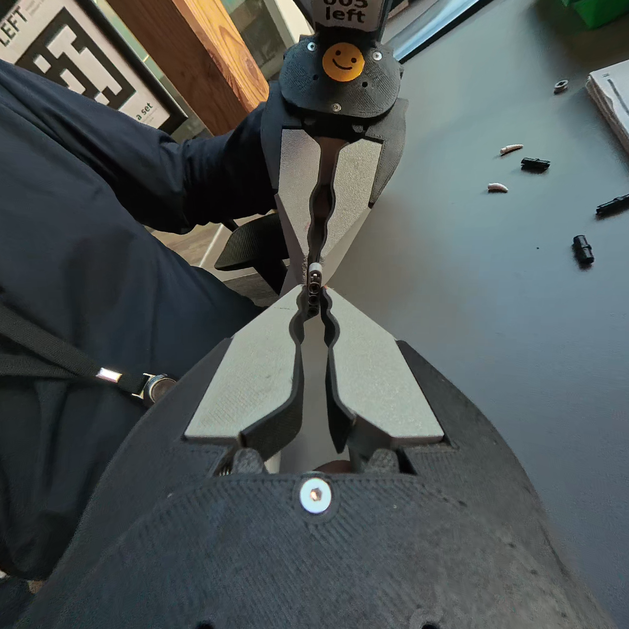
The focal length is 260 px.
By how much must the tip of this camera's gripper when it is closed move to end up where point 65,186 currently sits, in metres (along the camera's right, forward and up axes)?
(-0.232, 0.093, 0.105)

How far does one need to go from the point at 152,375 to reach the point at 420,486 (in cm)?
23.9

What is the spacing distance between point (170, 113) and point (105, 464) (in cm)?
66.6

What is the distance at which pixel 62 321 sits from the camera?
0.211 meters

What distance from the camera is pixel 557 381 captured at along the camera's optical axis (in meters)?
0.116

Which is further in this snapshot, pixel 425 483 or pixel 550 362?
pixel 550 362

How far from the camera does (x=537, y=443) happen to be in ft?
0.361

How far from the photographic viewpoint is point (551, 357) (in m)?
0.122

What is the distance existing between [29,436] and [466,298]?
314 mm

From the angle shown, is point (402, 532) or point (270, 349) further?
point (270, 349)

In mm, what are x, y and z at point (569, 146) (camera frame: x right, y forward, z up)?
(165, 171, 109)

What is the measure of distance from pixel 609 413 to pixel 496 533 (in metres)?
0.102

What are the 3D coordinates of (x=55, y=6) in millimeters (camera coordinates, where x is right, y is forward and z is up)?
(-466, 476, 555)

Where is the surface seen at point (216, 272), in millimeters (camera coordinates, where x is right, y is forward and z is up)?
(-703, 1892, 304)

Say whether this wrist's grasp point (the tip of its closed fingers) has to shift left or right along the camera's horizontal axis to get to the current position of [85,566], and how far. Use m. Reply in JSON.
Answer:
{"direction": "left", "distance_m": 0.038}

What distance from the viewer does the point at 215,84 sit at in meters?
0.720

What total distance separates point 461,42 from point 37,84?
47.2 centimetres

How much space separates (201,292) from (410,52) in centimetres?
42.1

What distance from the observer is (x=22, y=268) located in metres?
0.202

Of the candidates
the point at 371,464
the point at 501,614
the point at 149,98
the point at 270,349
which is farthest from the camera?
the point at 149,98

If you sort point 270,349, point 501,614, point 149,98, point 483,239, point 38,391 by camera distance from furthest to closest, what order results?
point 149,98, point 38,391, point 483,239, point 270,349, point 501,614

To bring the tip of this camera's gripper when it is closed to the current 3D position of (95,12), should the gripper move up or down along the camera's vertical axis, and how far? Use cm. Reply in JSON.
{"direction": "up", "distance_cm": 54.3}

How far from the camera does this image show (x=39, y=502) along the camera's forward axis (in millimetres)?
189

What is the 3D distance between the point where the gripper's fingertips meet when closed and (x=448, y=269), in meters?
0.091

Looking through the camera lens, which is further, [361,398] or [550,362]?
[550,362]

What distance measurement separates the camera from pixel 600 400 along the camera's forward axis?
10.7 cm

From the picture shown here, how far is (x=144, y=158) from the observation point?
0.329 m
